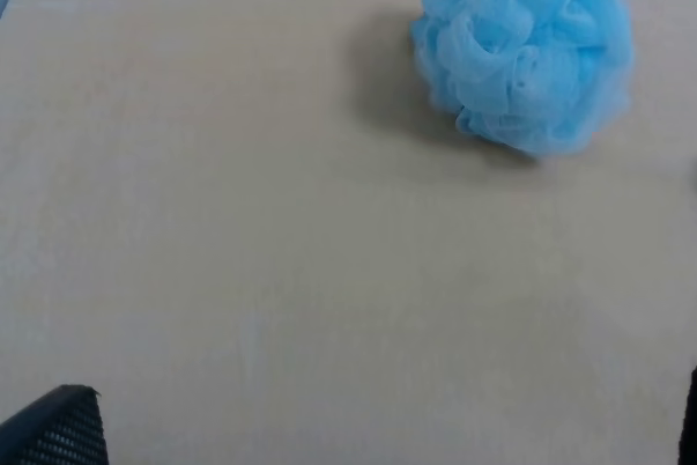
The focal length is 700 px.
How far forward is the sponge at 526,60, measured from the fingertips along where the gripper points (cm)? Return JSON.
Answer:
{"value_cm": 31.2}
For the tool to point directly at the sponge at 526,60, does it move up or down in the camera picture? Return JSON.
Answer:
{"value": "up"}
How much lateral travel brings the tool tip in line with the sponge at 526,60 (cm)? Return JSON. Positive means right.
Answer:
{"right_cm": 8.7}
